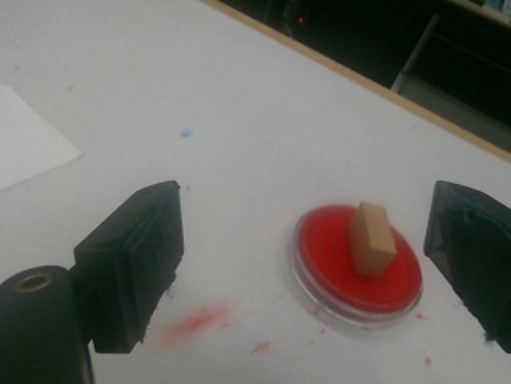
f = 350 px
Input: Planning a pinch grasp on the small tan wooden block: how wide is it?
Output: 0.9 inches
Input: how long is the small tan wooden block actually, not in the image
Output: 1.6 inches
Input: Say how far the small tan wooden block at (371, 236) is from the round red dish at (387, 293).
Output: 1.3 inches
